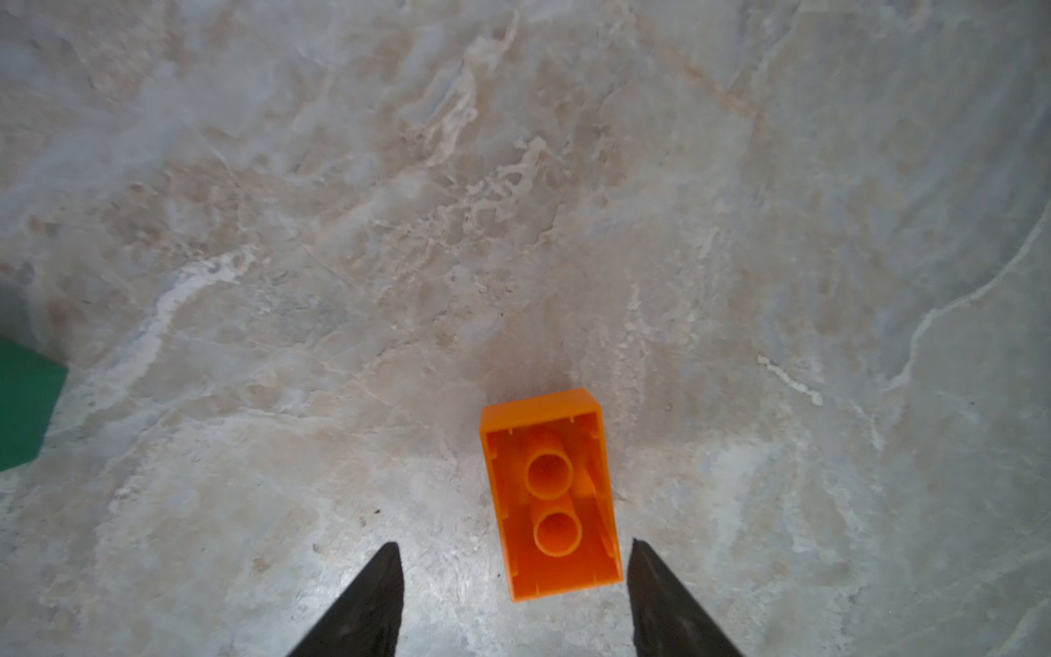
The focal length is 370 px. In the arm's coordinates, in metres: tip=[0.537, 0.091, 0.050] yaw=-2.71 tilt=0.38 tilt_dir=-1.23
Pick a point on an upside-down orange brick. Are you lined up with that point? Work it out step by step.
Upside-down orange brick: pixel (549, 496)
Where the gripper would land: (510, 538)
Gap right in the image ≈ 0.010 m
Gap up in the image ≈ 0.012 m
Image right, in the arm's axes = (cos(yaw), sin(yaw)) = (cos(-2.71), sin(-2.71)) = (-0.908, -0.418)
Image up, in the arm's axes = (-sin(yaw), cos(yaw)) = (0.418, -0.908)
Move = gap right · image right + gap up · image up = 0.010 · (-0.908, -0.418) + 0.012 · (0.418, -0.908) = (-0.004, -0.015) m
New position = tip + move = (0.537, 0.091) + (-0.004, -0.015) = (0.533, 0.076) m
Length of the move = √((-0.004)² + (-0.015)²) = 0.016 m
Lined up (within 0.02 m)? 0.016 < 0.02, so yes
